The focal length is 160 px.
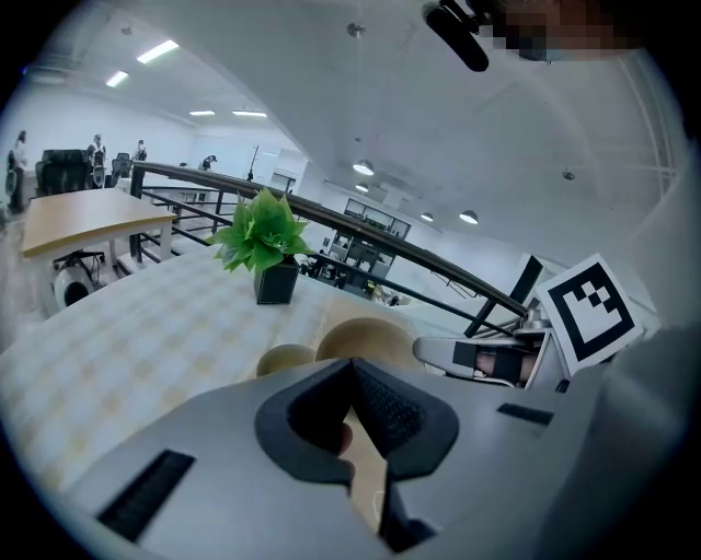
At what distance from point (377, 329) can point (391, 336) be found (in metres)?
0.019

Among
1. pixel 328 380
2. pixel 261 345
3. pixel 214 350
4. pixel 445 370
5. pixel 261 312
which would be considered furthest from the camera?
pixel 261 312

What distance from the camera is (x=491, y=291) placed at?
0.836 metres

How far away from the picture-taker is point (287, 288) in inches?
16.01

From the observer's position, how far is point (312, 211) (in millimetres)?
732

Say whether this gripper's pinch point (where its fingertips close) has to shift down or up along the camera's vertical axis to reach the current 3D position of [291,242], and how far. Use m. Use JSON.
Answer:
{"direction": "up", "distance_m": 0.121}

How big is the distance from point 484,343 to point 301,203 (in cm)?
80.5

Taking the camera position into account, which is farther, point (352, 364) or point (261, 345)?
point (261, 345)

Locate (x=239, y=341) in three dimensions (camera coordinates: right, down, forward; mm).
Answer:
(-209, 125, 273)

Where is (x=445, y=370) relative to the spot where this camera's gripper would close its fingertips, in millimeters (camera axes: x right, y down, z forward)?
(79, 31, 15)

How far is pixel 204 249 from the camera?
487mm

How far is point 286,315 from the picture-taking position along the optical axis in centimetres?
39.8

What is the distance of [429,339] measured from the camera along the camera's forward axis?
0.493 ft

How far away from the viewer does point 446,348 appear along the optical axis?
131 mm

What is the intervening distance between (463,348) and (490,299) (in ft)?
3.600

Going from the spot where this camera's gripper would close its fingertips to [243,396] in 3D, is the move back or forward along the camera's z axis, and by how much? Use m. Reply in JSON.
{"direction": "back", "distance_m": 0.056}

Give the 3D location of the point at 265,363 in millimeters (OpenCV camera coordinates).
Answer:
(-126, 132, 219)

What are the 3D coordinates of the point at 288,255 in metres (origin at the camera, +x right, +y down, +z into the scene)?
(-0.158, -0.057, 0.419)

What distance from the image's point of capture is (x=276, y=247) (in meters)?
0.282

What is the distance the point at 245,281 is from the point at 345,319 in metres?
0.317

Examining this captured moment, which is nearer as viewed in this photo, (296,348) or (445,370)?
(445,370)

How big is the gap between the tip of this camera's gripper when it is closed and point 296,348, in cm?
19.5

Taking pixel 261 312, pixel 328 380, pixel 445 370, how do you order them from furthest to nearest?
pixel 261 312
pixel 445 370
pixel 328 380

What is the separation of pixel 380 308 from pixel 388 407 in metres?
0.579

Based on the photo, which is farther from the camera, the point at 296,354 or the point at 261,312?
the point at 261,312

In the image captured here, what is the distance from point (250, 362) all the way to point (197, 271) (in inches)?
13.10

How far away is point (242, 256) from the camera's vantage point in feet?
0.753
